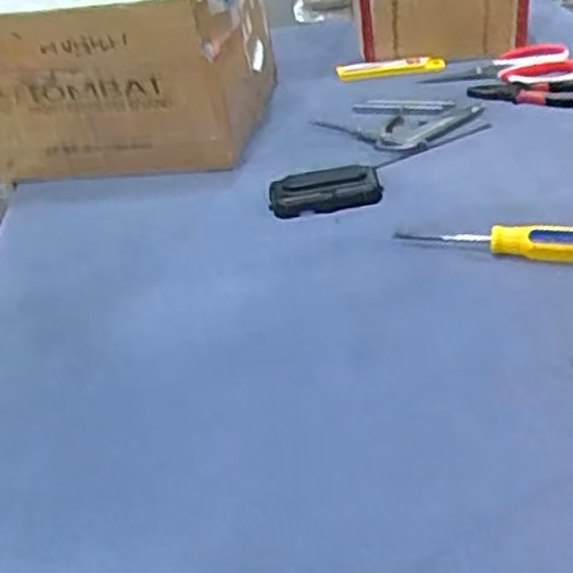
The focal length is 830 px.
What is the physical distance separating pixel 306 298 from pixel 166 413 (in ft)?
0.543

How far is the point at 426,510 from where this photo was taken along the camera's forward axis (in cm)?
52.4

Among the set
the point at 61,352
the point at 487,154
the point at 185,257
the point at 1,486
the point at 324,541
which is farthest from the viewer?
the point at 487,154

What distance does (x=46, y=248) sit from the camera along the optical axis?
83.9 centimetres

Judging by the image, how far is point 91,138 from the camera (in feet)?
2.920

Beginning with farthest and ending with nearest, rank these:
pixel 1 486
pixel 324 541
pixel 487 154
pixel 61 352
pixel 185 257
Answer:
pixel 487 154, pixel 185 257, pixel 61 352, pixel 1 486, pixel 324 541

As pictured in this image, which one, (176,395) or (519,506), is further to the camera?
(176,395)

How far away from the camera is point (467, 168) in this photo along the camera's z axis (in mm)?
859

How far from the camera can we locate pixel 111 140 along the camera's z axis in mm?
893

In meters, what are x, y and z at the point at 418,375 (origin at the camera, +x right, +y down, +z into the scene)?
(0.099, 0.066, 0.626)

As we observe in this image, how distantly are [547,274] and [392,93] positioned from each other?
37.8 cm

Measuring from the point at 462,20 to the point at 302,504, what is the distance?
29.52 inches

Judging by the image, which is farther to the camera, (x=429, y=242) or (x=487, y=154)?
(x=487, y=154)

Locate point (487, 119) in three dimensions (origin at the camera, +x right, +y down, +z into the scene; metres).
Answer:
(0.224, -0.186, 0.918)

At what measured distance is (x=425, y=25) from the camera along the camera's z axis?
1066mm

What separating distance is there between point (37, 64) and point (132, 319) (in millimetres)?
300

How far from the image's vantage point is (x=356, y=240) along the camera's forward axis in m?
0.776

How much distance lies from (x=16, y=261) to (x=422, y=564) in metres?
0.517

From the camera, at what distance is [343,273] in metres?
0.744

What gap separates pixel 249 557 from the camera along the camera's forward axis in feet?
1.662

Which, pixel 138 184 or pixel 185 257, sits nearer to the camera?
pixel 185 257

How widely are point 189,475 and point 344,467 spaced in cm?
10.5

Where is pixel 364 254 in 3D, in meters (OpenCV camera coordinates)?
(0.071, -0.029, 0.759)
